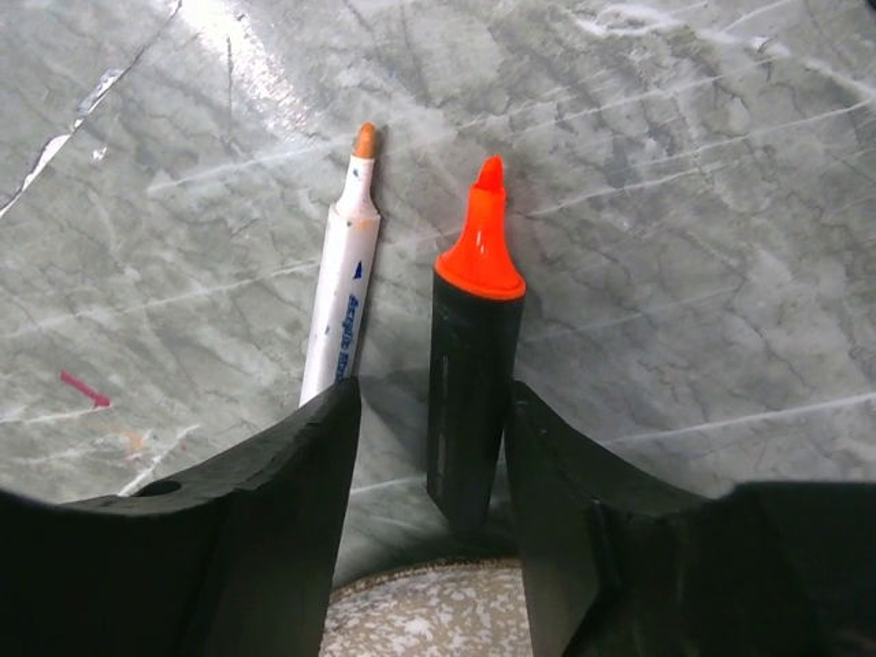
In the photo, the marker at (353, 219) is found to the left of the gripper.
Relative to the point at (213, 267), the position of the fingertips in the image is lower.
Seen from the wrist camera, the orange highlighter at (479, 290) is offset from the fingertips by 1.2 centimetres right.
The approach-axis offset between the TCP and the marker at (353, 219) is 1.8 centimetres.
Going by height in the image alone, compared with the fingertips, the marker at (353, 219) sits higher.
